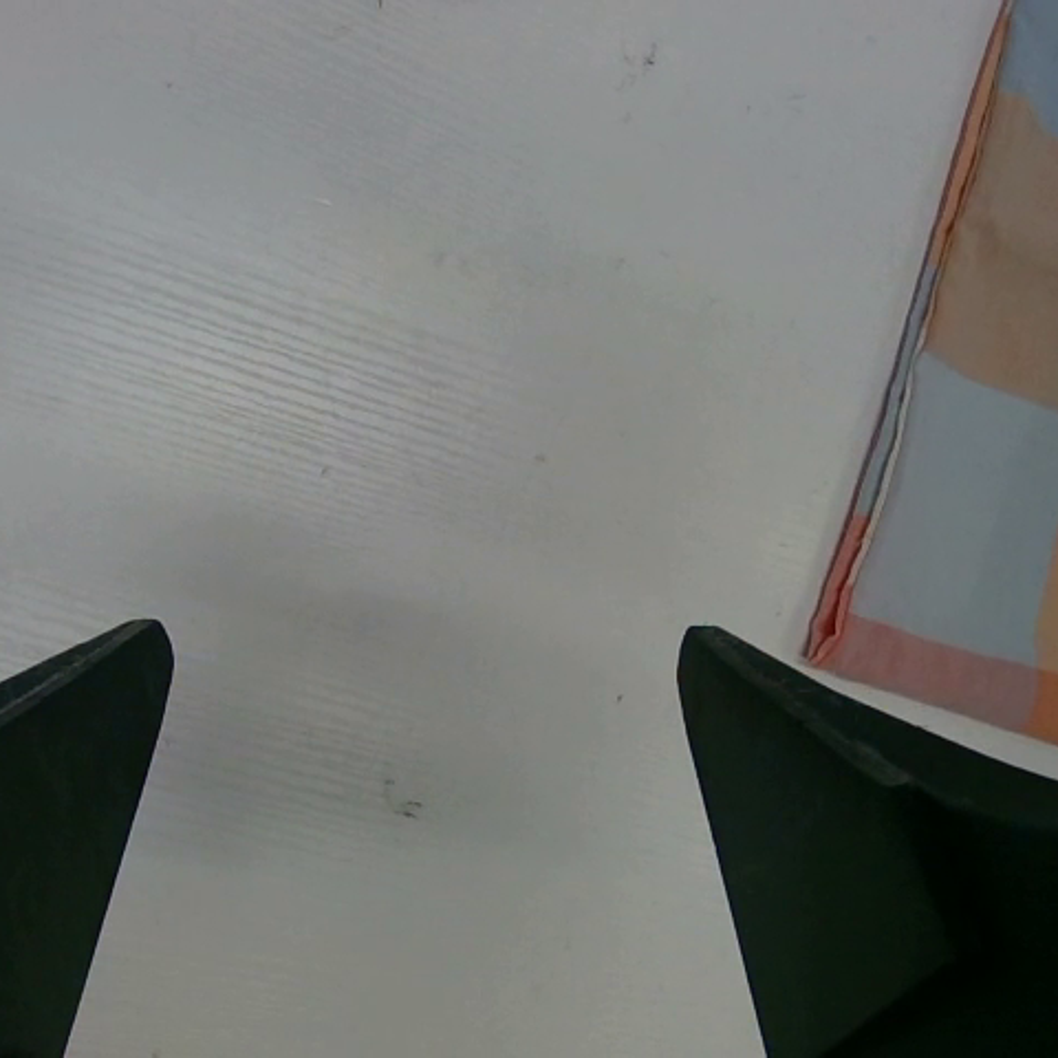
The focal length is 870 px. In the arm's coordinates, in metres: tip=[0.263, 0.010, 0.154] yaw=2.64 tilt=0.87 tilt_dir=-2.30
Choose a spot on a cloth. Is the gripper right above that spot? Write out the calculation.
Cloth: pixel (997, 589)
Spot straight below the gripper: (325, 577)
Gap right in the image ≈ 0.272 m
Gap up in the image ≈ -0.008 m
Image right, in the arm's axes = (cos(yaw), sin(yaw)) = (cos(2.64), sin(2.64)) = (-0.877, 0.481)
Image up, in the arm's axes = (-sin(yaw), cos(yaw)) = (-0.481, -0.877)
Move = gap right * image right + gap up * image up = 0.272 * (-0.877, 0.481) + (-0.008) * (-0.481, -0.877) = (-0.235, 0.138) m
New position = tip + move = (0.263, 0.010) + (-0.235, 0.138) = (0.028, 0.148) m
Length of the move = sqrt((-0.235)^2 + 0.138^2) = 0.273 m
Lined up (within 0.02 m)? 0.273 >= 0.02, so no
